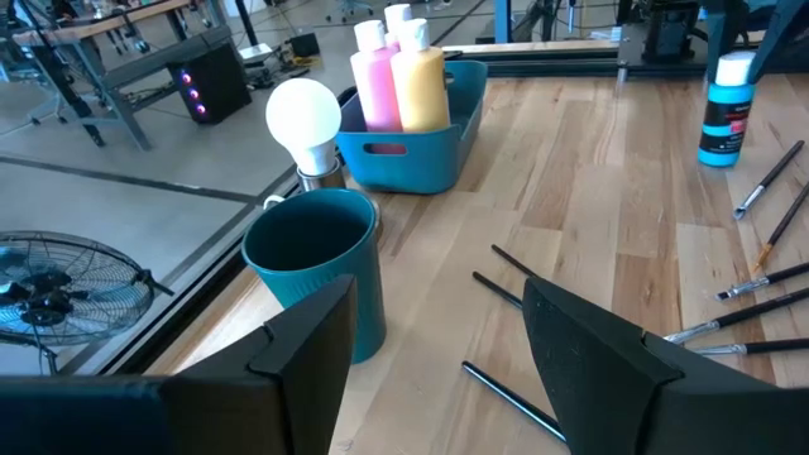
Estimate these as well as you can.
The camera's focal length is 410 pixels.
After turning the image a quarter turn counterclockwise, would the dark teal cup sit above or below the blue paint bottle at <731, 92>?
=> below
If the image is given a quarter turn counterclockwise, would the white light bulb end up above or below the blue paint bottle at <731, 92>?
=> below
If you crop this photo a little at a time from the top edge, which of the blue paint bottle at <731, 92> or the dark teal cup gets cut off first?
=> the blue paint bottle
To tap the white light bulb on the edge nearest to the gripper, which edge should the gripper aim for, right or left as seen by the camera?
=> right
